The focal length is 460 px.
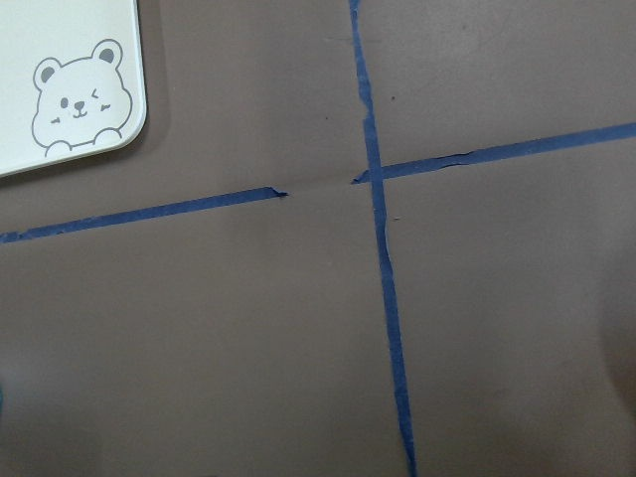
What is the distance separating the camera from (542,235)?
32.8cm

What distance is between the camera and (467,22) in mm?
352

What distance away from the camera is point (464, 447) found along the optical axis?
32.9cm

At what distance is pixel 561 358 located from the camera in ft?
1.046

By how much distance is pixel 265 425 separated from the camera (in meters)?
0.367

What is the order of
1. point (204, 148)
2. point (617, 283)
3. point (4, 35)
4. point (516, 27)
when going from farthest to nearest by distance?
point (4, 35)
point (204, 148)
point (516, 27)
point (617, 283)

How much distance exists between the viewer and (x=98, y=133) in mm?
425

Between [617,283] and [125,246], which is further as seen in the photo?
[125,246]

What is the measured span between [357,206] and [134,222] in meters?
0.201

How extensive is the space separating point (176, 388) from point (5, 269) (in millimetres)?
213

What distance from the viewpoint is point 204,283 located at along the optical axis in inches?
15.37

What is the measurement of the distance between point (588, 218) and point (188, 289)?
0.315 metres

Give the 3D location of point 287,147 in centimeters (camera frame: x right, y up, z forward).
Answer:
(-2.6, 7.4, 38.1)

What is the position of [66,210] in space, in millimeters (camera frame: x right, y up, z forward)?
(-237, 25, 430)

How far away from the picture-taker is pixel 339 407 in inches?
13.94

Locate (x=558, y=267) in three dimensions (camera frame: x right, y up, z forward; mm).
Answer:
(169, -22, 324)

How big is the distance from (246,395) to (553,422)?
0.227 metres

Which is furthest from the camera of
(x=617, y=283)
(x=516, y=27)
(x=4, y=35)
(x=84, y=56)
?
(x=4, y=35)

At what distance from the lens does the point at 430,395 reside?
0.338 m

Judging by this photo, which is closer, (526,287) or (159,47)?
(526,287)

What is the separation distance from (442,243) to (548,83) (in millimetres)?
139

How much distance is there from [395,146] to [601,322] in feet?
0.629

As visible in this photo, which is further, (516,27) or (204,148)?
(204,148)
